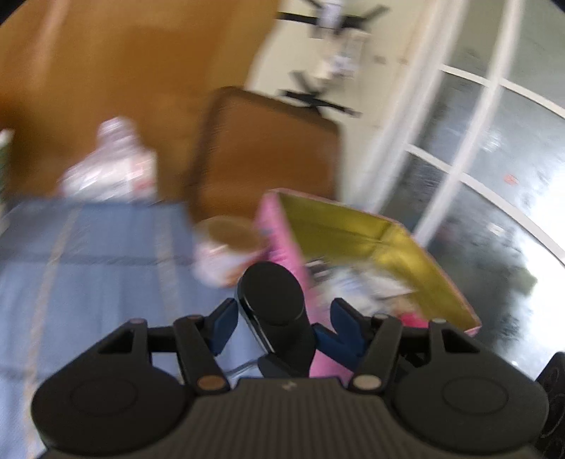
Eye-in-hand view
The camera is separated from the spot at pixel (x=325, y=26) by 0.360 metres.
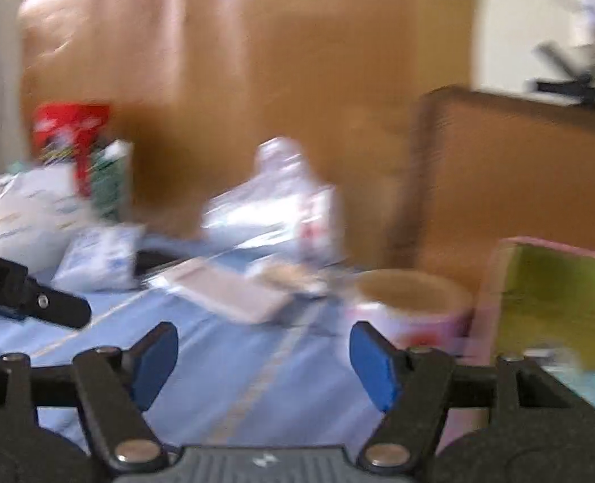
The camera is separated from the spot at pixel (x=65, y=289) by 0.360 metres.
